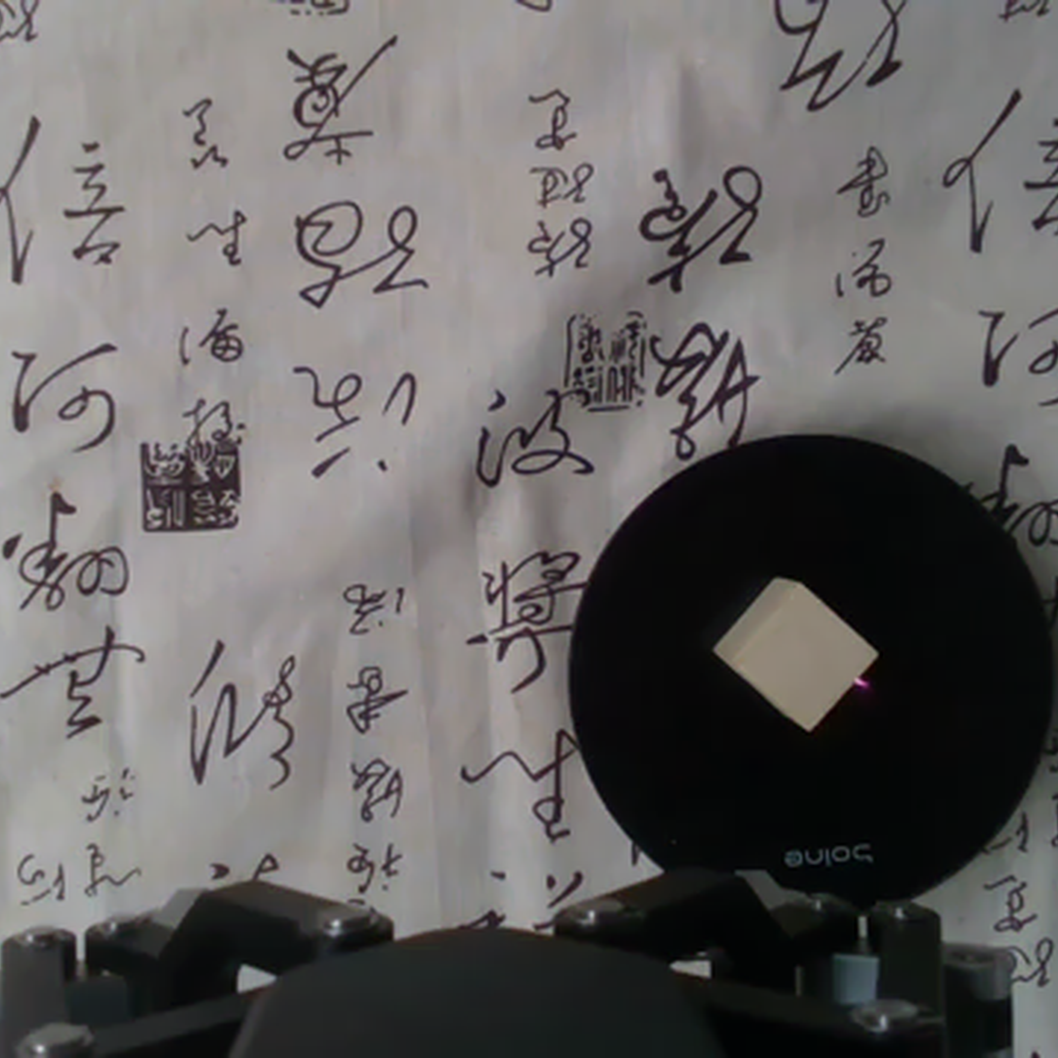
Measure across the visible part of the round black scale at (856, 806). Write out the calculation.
True size ≈ 14.9 cm
Edges: (578, 617), (1051, 709)
Apparent size = √((1051 - 578)² + (709 - 617)²) = 482 px
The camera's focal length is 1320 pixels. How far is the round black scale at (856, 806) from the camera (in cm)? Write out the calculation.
Distance from the camera = focal length × true size / apparent size = 1320 × 14.9 / 482 = 40.8 cm
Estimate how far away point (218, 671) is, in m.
0.421
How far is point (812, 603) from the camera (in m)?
0.377
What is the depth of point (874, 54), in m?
0.410
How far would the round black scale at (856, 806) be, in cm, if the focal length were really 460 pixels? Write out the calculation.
Distance from the camera = focal length × true size / apparent size = 460 × 14.9 / 482 = 14.2 cm
